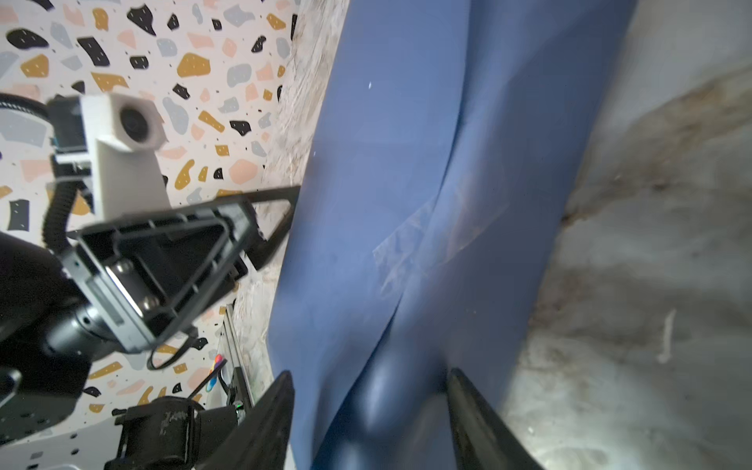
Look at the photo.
How far must the end effector travel sideways and vertically to aim directly at the paper at (387,163)?

right: 0.008 meters; up: 0.064 meters

What's the approach distance from the fingertips to the paper at (387,163)?

0.040 meters

